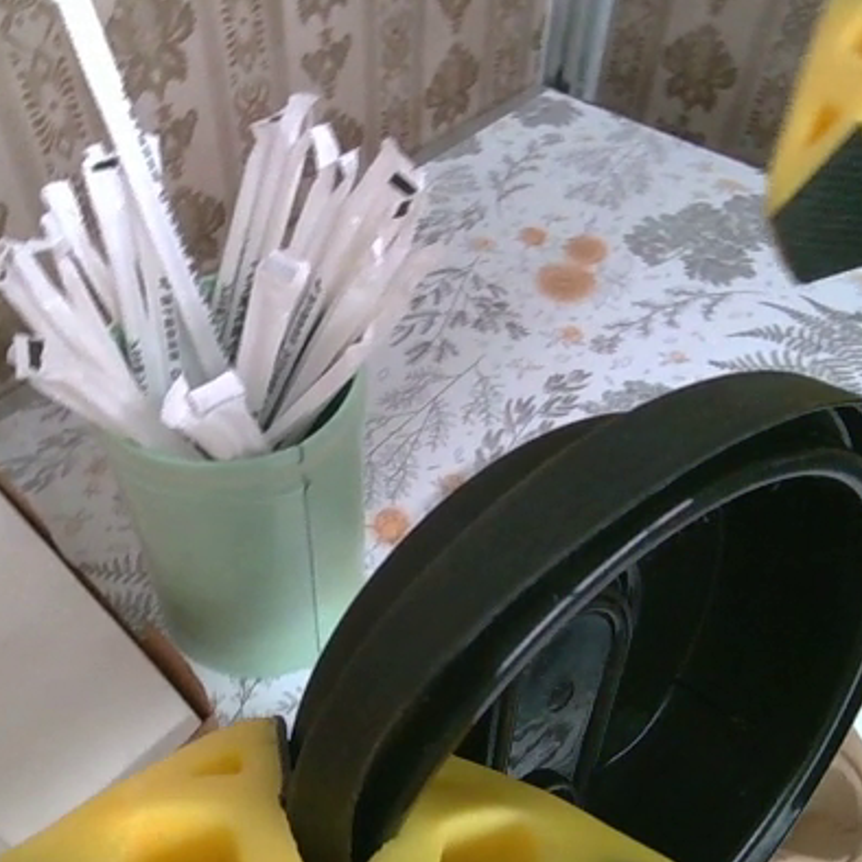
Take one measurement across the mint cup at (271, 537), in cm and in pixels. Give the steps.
Real span ≈ 9.2 cm
Opposite edges: (148, 567), (361, 516)
Apparent span = √((361 − 148)² + (567 − 516)²) = 219 px
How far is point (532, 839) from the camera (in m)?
0.068
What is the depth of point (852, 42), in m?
0.114
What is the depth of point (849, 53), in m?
0.114
